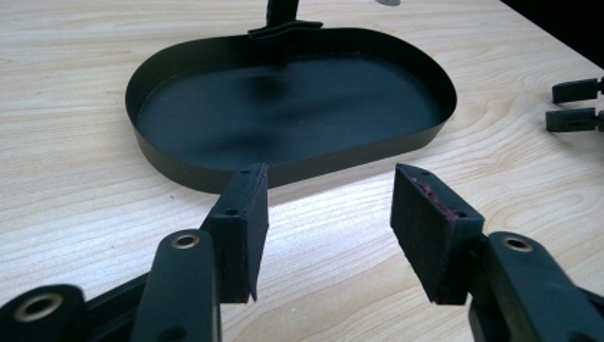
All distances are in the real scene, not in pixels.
**How far is pixel (571, 78) away from pixel (137, 191)? No need to be exact.**
55 centimeters

**Can you see the tray? Write 1 for yes and 0 for no.**
1

**Let me know the depth of pixel (532, 138). No need to be exact.**
33 centimeters

